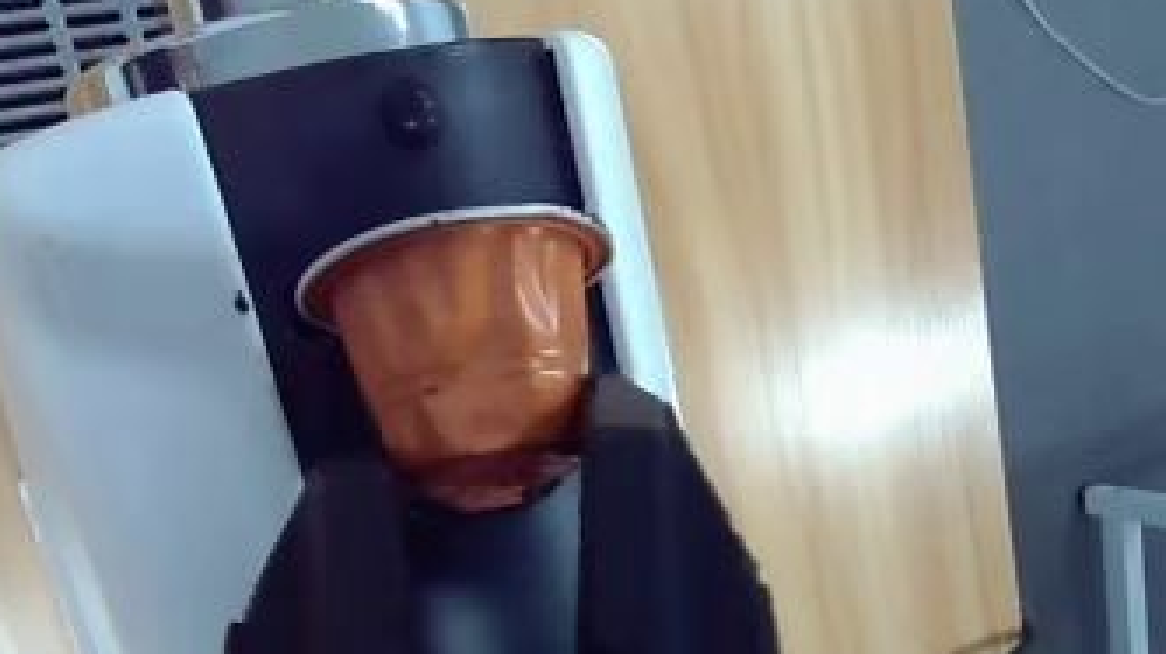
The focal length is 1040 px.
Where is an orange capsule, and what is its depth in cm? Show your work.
Pixel: (460, 347)
Edge pixels: (455, 215), (455, 505)
Apparent size = 505 - 215 = 290 px
Real size: about 3.2 cm
Depth = focal length * real size / apparent size = 1040 * 3.2 / 290 = 11.5 cm
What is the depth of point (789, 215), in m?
0.432
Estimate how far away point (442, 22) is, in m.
0.149
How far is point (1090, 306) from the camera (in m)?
1.676
